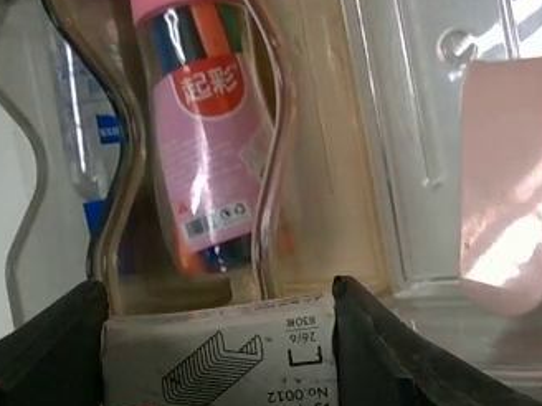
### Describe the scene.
A gripper with dark fingers holds a small white box printed with a drawing of staples, which appears upside down. Behind it are clear plastic organizer trays with wavy edges, one holding a pink-labelled pack of colored markers. A clear item with blue parts lies to the left, and a pale pink object is on the right.

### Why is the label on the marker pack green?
The label on the marker pack is actually pink, with a red emblem.

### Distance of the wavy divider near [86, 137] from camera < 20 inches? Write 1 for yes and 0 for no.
1

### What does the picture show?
A gripper holds a white box of staples above clear plastic trays containing a pack of markers and other items.

